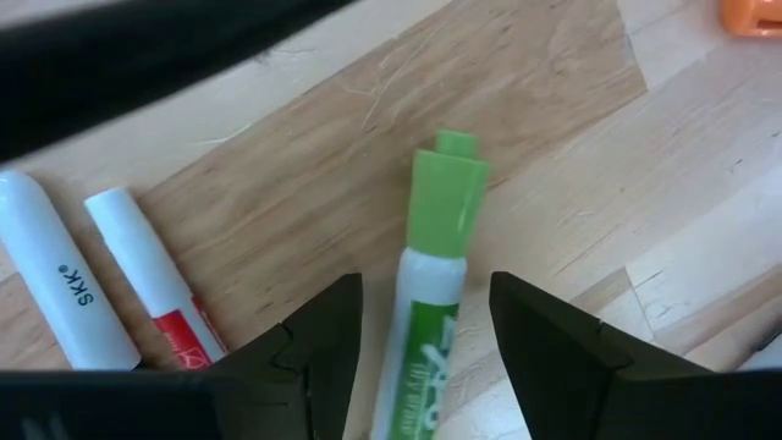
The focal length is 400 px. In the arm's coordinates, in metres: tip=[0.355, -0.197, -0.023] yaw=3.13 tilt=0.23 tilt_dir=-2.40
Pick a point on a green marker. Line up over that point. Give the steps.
Green marker: pixel (430, 287)
Spot straight below the gripper: (430, 292)
Error right in the picture ≈ -0.006 m
Error up in the picture ≈ 0.011 m
Picture right, in the arm's axes = (cos(yaw), sin(yaw)) = (cos(3.13), sin(3.13)) = (-1.000, 0.012)
Picture up, in the arm's axes = (-sin(yaw), cos(yaw)) = (-0.012, -1.000)
Move = error right × picture right + error up × picture up = -0.006 × (-1.000, 0.012) + 0.011 × (-0.012, -1.000) = (0.006, -0.011) m
Goal = tip + move = (0.355, -0.197) + (0.006, -0.011) = (0.361, -0.208) m
Distance to move = √(0.006² + (-0.011)²) = 0.013 m
Lined up before moving (within 0.02 m)? 0.013 < 0.02, so yes
